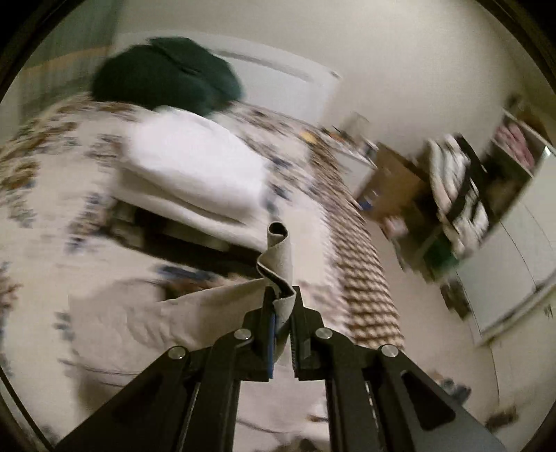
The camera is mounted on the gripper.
Estimate the camera's range to the spot at pixel (443, 210). No need to be exact. Don't use digits.

Forty-eight inches.

What is the true 3D distance from the dark green blanket at (166, 75) to the spot at pixel (274, 138)? No need to be exact. Don't use digits. If something is missing from the image, reply None.

Twenty-six inches.

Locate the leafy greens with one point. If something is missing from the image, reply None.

None

Find the beige shirt and give the pixel. If something is missing from the image, reply None.

(145, 319)

